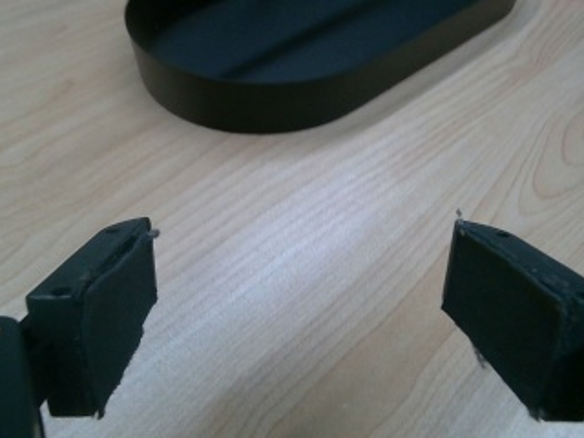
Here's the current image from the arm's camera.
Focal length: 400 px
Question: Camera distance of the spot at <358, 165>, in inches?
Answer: 7.6 in

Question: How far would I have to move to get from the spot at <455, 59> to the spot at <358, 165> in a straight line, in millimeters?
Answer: 114 mm

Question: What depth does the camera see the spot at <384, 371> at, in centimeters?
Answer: 13.6 cm

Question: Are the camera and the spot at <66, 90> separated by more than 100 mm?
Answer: Yes

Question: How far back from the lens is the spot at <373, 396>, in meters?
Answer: 0.131 m

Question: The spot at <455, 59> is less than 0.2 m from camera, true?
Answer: No

